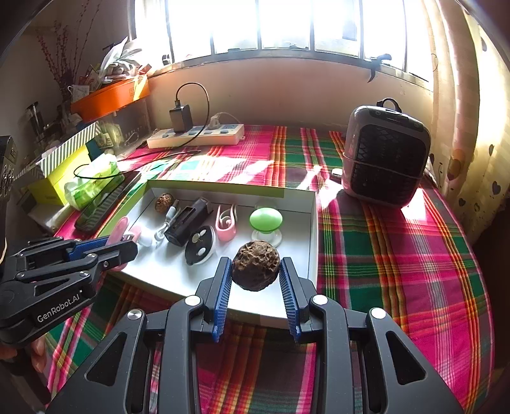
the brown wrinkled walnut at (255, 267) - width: 2.6 cm
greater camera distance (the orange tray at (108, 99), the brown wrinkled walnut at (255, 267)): the orange tray
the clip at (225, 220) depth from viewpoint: 22.4 cm
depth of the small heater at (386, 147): 18.6 cm
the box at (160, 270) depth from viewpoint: 19.1 cm
